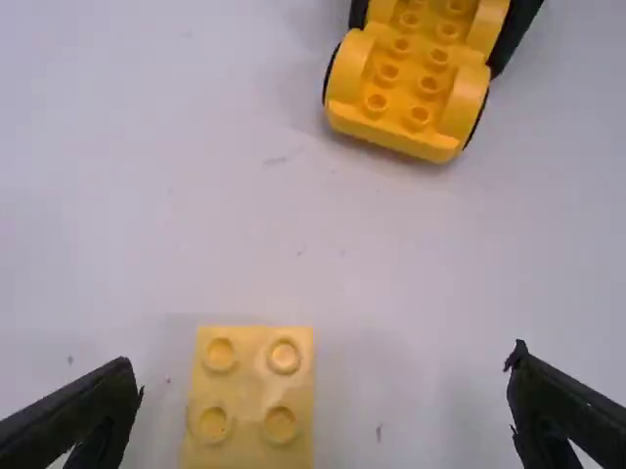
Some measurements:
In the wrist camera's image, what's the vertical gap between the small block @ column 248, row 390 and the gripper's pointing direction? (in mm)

In the tool frame, the small block @ column 248, row 390's up/down displacement from the approach line is 5 mm down.

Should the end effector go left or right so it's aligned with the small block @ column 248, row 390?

Relative to the end effector, the small block @ column 248, row 390 falls on the left.

